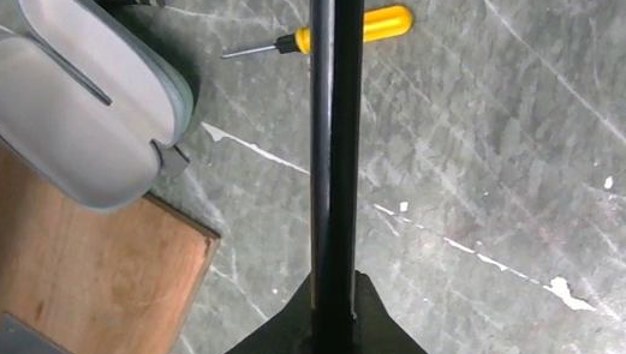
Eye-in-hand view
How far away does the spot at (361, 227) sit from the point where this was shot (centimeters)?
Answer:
39.5 centimeters.
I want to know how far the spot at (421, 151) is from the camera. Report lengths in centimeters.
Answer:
37.6 centimeters from the camera.
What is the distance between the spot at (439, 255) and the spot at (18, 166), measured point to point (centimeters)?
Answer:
Best guess: 37.3 centimeters.
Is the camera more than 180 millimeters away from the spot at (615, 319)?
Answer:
yes
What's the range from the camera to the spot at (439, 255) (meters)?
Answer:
0.376 meters or so.
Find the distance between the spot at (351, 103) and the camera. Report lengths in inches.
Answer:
3.4 inches.
